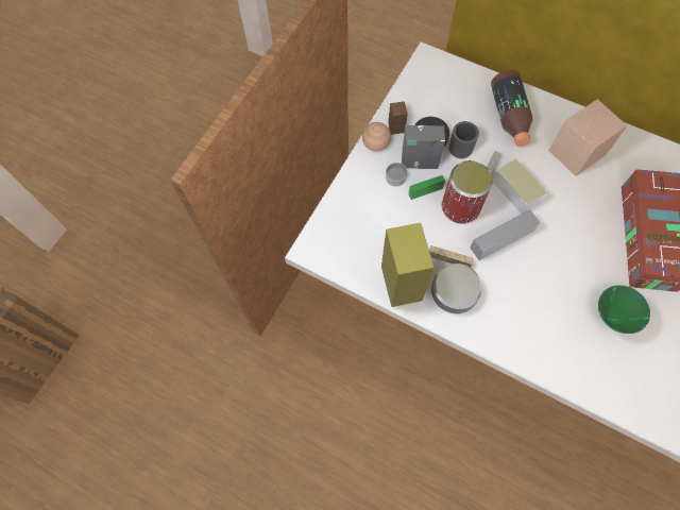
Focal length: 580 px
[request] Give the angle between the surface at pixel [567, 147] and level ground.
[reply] ~90 degrees
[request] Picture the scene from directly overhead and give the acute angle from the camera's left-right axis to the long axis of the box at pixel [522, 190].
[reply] ~56 degrees
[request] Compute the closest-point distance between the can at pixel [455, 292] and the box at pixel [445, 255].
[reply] ~0.8 cm
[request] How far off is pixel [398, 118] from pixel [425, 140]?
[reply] ~10.2 cm
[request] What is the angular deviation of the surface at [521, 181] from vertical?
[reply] ~90 degrees
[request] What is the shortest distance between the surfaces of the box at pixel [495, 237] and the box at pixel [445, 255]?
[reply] ~1.4 cm
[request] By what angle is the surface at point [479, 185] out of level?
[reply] ~1 degree
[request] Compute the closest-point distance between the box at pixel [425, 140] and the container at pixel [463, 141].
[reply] ~2.5 cm
